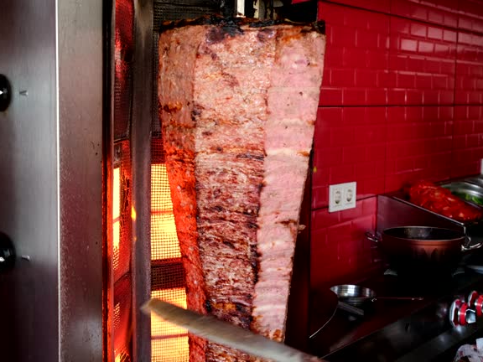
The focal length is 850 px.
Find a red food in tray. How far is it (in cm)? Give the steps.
Location: (442, 201)
Edges: (408, 188), (480, 217)
Apparent size = sqrt((480 - 408)**2 + (217 - 188)**2) = 78 px
Real size ~ 22.3 cm
Distance from the camera = focal length * real size / apparent size = 850 * 22.3 / 78 = 243.0 cm
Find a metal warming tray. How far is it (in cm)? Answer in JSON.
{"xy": [478, 193], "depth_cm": 276.1}
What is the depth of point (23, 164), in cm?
143.2
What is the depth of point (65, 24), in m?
1.41
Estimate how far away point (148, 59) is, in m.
1.57
